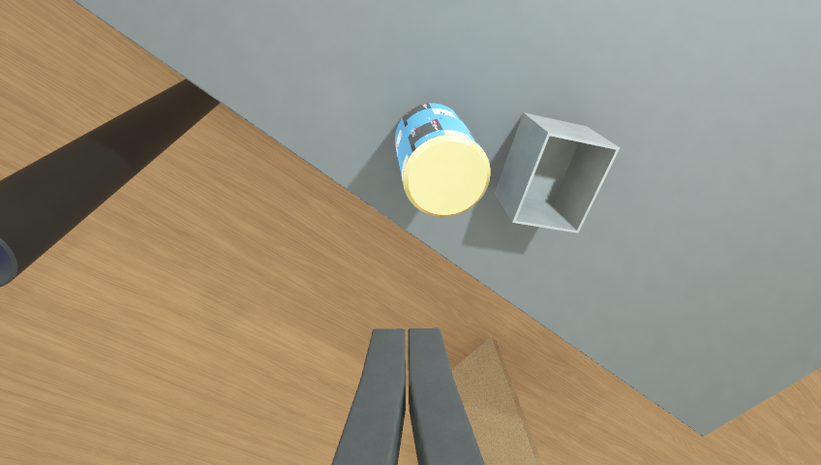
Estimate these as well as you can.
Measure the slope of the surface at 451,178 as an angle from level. 0°.
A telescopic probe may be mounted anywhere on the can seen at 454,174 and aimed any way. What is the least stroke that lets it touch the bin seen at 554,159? 5.3 centimetres.
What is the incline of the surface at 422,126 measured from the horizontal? 90°.
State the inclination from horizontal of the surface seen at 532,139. 90°.
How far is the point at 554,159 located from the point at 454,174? 17.5 centimetres.
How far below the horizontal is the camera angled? 59°.
